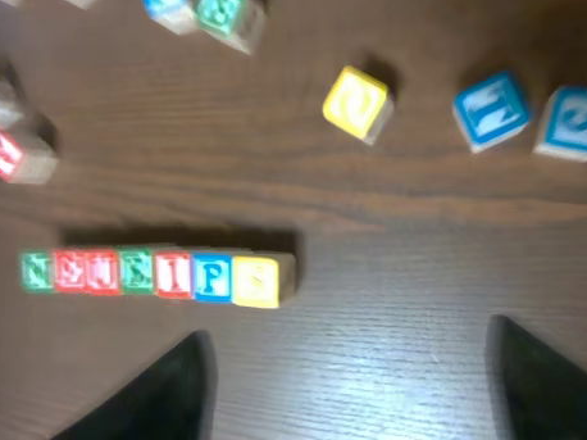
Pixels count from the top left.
- In the wrist camera, up or down from the end effector centerline, how far is the cube at column 359, row 105?
- 2.5 cm up
- Give me the side offset to the cube at column 359, row 105, measured from the fingertips.
- 1.1 cm right
- Along the tool's pointing axis, how far past the tip is the cube at column 359, row 105?
- 17.2 cm
